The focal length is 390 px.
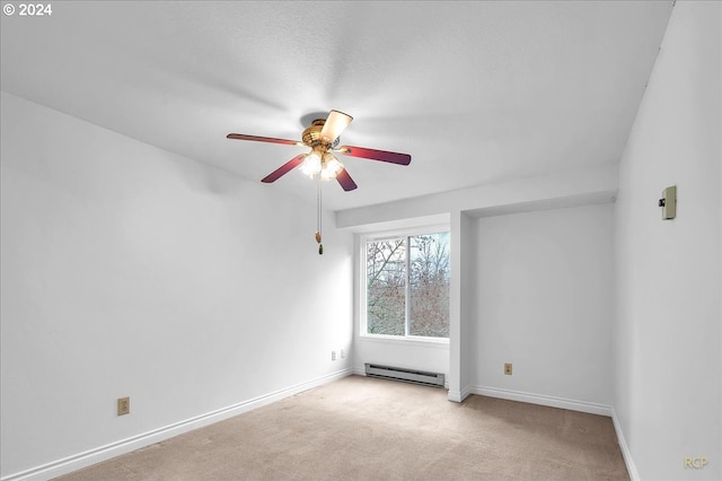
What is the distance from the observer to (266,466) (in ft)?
8.54

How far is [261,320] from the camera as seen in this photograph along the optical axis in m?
3.94

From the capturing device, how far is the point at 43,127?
2.47 meters

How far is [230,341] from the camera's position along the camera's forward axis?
11.9 ft

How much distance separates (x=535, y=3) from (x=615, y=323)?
298 centimetres

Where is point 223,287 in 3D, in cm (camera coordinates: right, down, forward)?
(-125, 43, 359)

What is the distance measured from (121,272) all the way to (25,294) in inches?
22.0

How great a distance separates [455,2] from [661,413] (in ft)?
6.36

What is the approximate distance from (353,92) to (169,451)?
2.77 meters

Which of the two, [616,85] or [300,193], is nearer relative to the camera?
[616,85]

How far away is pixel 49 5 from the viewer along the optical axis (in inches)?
63.0

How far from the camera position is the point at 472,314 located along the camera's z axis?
14.3ft

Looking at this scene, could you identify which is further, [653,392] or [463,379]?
[463,379]

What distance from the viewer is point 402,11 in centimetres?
158

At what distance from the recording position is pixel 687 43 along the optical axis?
4.39 feet

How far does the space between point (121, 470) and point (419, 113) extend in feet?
9.74

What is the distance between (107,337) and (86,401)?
416 mm

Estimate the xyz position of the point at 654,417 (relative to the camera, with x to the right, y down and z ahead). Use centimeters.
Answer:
(138, 83, 185)

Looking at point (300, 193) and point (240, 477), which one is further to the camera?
point (300, 193)

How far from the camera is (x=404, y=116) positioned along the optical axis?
8.16 feet

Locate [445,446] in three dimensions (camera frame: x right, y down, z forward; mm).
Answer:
(623, 1526, 2910)

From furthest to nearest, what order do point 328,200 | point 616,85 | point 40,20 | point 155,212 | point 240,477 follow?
point 328,200 → point 155,212 → point 240,477 → point 616,85 → point 40,20

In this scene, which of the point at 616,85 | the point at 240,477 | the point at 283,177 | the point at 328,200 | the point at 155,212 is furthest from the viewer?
the point at 328,200
